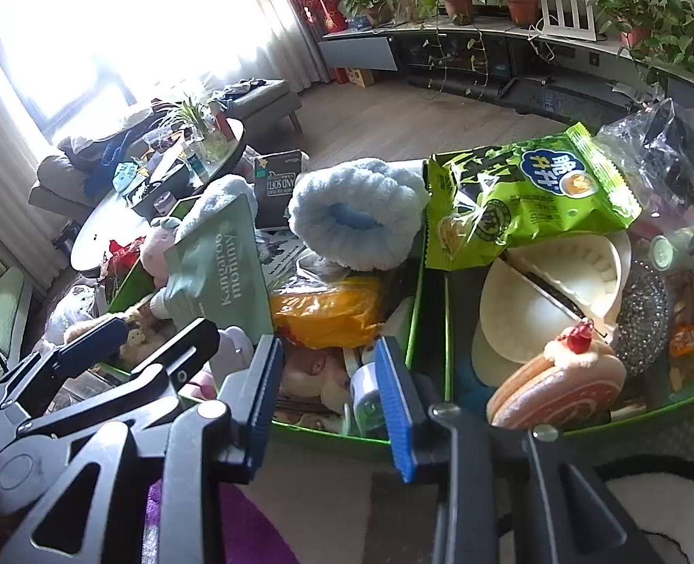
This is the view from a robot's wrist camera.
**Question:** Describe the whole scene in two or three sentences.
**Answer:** In the foreground, black and blue gripper jaws are held in front of green-rimmed containers packed with things such as a snack packet, a fluffy band, a plush cake slice and a cream plastic mould. Behind them is a living room with a wooden floor, a cluttered round table and a grey sofa by a bright window. Potted plants line a long surface at the back.

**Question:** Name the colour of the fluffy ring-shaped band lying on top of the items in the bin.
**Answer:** Pale blue

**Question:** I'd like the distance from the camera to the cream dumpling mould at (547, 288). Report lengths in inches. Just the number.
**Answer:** 6

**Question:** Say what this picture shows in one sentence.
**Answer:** Dark gripper jaws with blue pads reach toward green-edged bins full of mixed household items, soft toys and packets in a sunlit living room.

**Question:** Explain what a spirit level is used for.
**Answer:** A spirit level is used to check whether a surface is perfectly horizontal or vertical.

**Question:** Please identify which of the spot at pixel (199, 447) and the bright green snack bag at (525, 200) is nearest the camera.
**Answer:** spot at pixel (199, 447)

